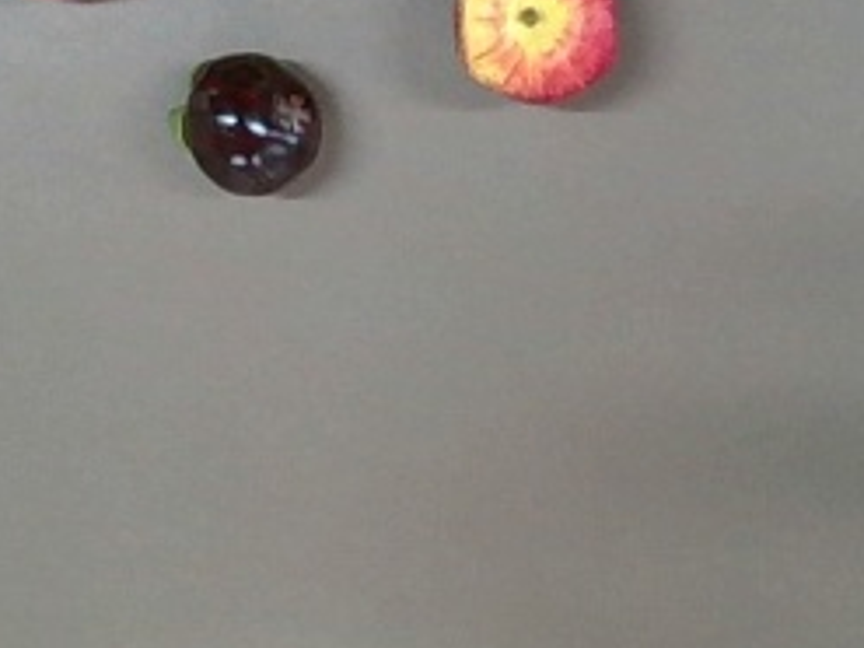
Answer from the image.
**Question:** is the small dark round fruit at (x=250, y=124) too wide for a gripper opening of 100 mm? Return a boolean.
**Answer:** False

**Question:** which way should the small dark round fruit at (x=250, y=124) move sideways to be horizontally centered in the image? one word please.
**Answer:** Right.

